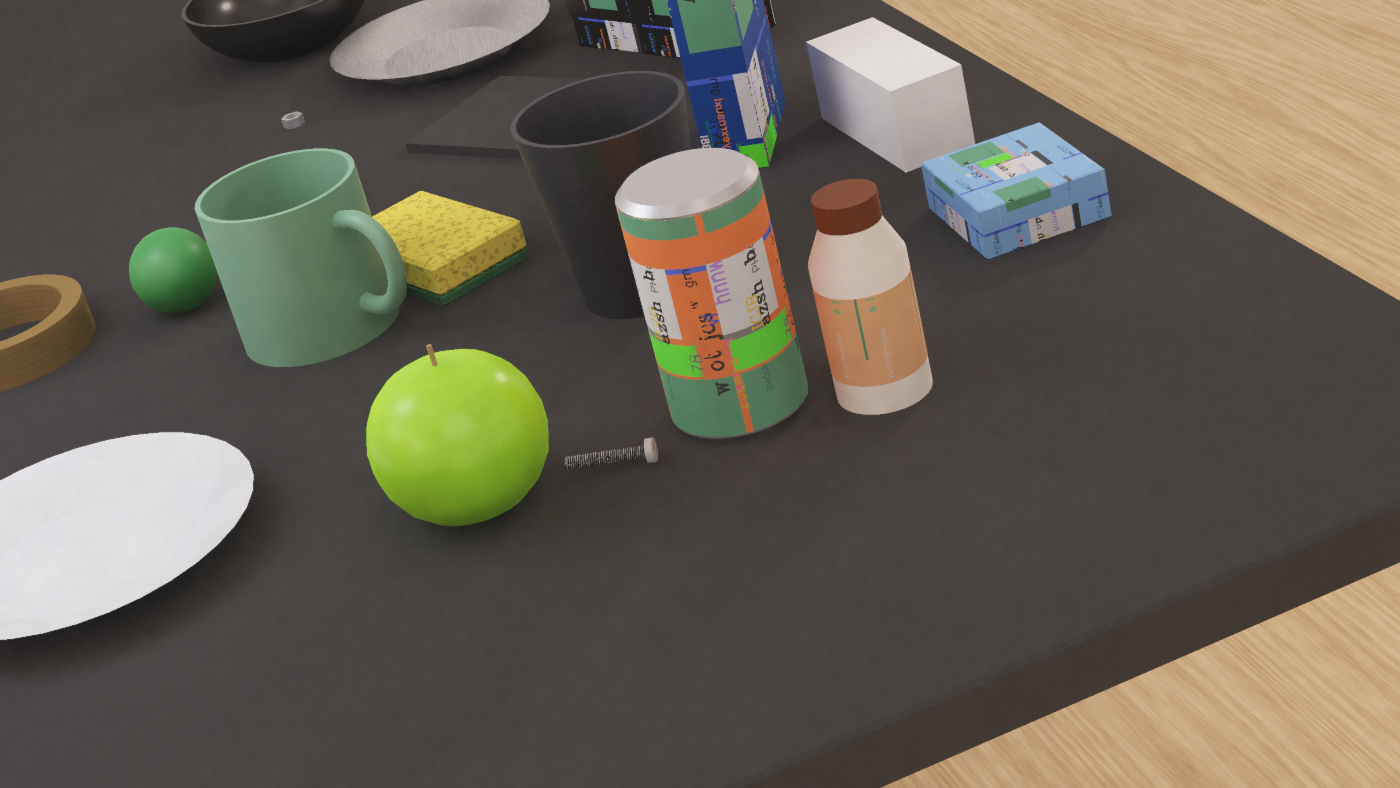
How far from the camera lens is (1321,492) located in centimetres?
93.0

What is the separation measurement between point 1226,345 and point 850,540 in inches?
8.10

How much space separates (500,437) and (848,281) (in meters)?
0.17

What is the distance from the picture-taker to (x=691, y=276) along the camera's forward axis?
102.4 centimetres

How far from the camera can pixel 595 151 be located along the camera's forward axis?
1.14m

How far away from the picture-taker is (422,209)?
1.33 metres

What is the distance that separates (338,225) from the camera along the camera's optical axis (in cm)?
121.2

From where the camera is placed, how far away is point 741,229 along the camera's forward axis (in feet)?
3.35

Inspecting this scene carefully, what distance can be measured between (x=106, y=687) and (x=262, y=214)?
35.9 cm

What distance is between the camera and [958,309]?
44.55 inches

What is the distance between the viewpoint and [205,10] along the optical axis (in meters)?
1.73

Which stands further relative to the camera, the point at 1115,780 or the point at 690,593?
the point at 1115,780

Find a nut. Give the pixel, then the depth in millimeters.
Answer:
(293, 120), 1558 millimeters

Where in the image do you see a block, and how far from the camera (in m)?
(891, 93), 1.260 m

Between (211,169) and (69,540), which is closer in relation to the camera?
(69,540)

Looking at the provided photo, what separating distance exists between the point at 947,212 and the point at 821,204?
195 mm

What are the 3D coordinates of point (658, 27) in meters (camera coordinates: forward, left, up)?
(1.513, 0.027, 0.239)

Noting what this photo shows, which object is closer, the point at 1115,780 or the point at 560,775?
the point at 560,775

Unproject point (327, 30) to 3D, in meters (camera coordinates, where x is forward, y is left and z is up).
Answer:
(1.664, 0.268, 0.261)
